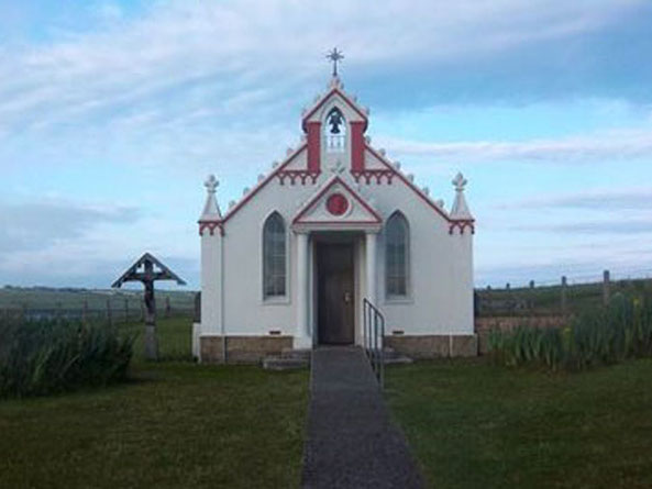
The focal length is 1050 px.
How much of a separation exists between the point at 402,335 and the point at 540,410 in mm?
11036

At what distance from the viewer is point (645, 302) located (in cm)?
1936

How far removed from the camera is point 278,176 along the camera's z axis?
24.8 meters

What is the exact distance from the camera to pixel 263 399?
54.6ft

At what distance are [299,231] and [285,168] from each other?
1.99m

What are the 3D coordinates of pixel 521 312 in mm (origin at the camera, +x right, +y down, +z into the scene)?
(5003, 1742, 26727)

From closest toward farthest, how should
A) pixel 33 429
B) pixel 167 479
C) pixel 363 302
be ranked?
pixel 167 479
pixel 33 429
pixel 363 302

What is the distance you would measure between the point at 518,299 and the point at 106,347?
17345mm

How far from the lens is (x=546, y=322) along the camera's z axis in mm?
22634

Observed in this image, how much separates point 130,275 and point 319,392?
9.93m

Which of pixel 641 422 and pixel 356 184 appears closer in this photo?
pixel 641 422

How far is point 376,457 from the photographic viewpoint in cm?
1135

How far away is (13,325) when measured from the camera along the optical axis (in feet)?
61.7

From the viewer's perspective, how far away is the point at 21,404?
16241 mm

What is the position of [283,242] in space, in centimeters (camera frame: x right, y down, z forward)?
(-102, -5, 2493)

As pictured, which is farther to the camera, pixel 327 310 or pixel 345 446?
pixel 327 310

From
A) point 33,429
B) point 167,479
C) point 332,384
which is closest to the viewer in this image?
point 167,479

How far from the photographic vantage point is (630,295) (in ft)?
70.2

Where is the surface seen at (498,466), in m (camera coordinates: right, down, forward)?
(1.75, 2.25, 10.59)

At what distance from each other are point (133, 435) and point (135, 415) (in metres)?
1.80

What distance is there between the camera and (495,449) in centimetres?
1147

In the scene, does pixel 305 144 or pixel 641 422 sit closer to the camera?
pixel 641 422

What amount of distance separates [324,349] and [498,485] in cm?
1338
